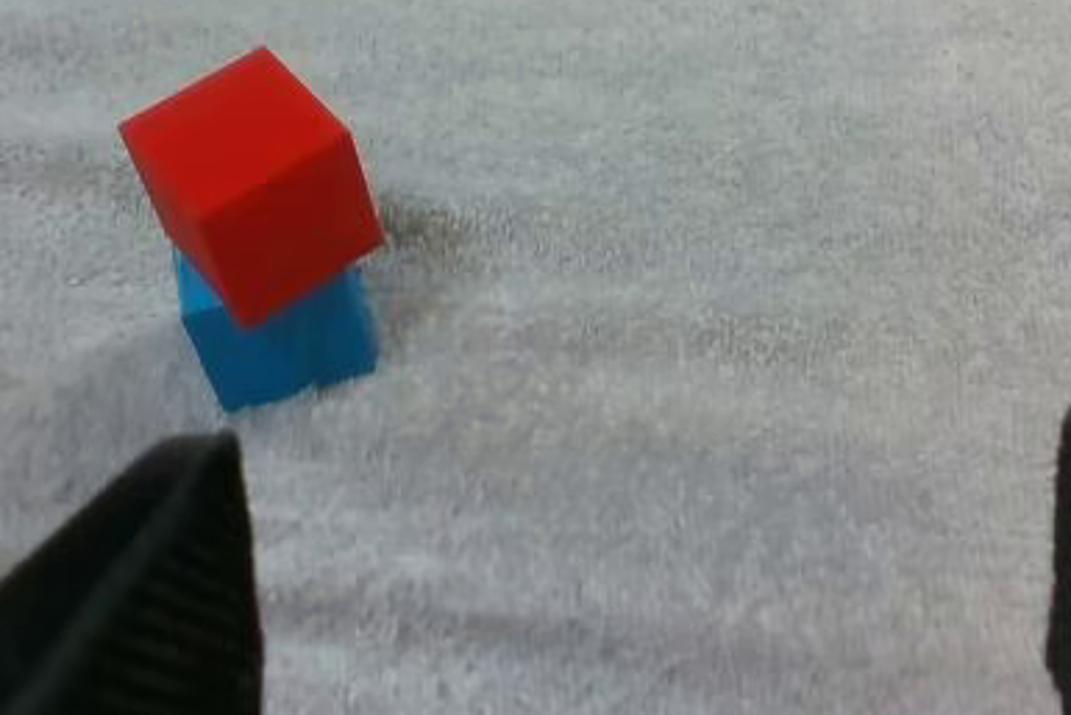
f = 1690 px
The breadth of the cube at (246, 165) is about 1.9 in.
